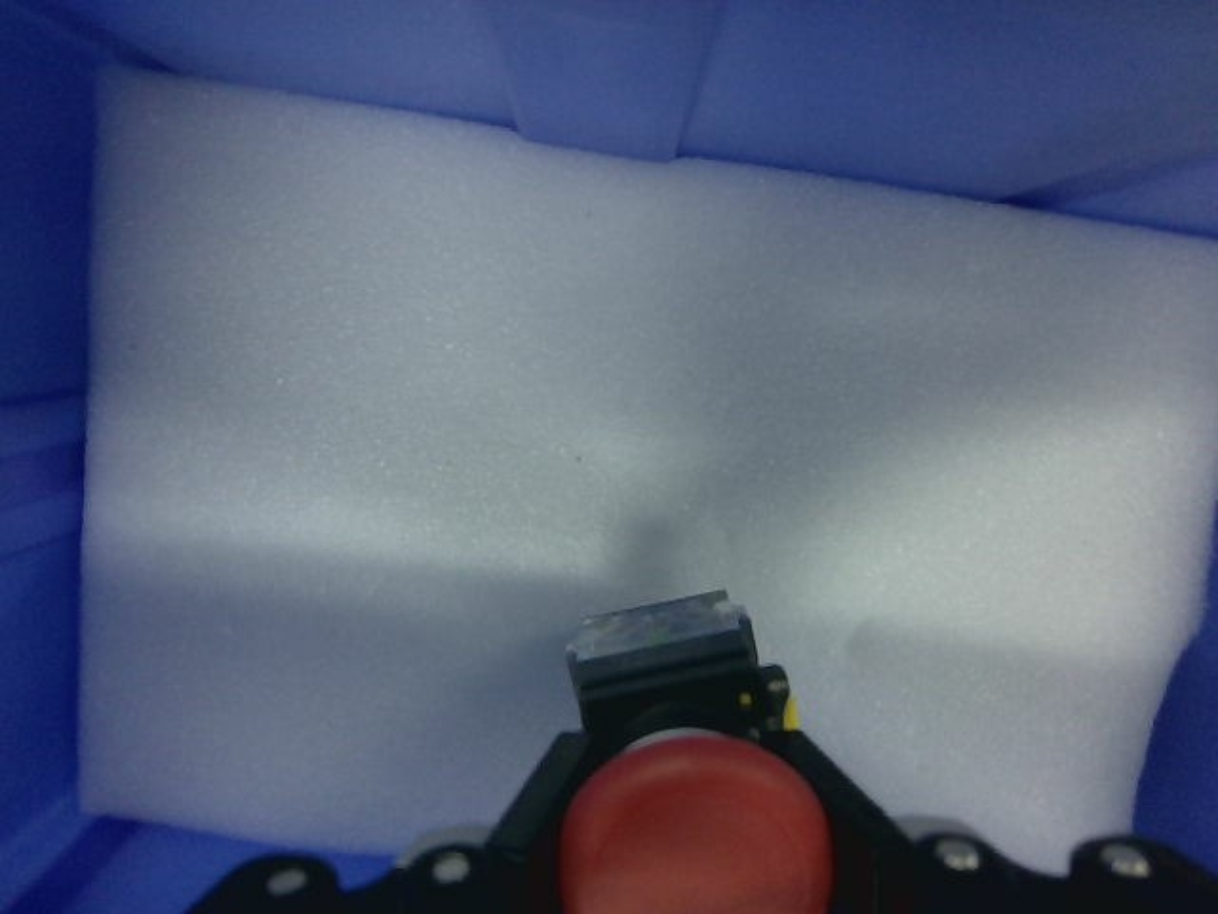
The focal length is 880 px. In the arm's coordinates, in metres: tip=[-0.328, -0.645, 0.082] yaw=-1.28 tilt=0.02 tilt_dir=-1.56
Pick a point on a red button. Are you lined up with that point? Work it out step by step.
Red button: pixel (691, 823)
Going straight down, the gripper lands at: (658, 675)
Error right in the picture: about -0.002 m
Error up in the picture: about 0.014 m (measured in the arm's xy plane; from this camera angle, the point appears below the landing spot)
Picture right, in the arm's axes = (cos(yaw), sin(yaw)) = (cos(-1.28), sin(-1.28)) = (0.287, -0.958)
Picture up, in the arm's axes = (-sin(yaw), cos(yaw)) = (0.958, 0.287)
Move = error right * picture right + error up * picture up = -0.002 * (0.287, -0.958) + 0.014 * (0.958, 0.287) = (0.013, 0.006) m
Goal = tip + move = (-0.328, -0.645) + (0.013, 0.006) = (-0.315, -0.639) m
Length of the move = sqrt(0.013^2 + 0.006^2) = 0.014 m
Lined up (within 0.02 m)? 0.014 < 0.02, so yes
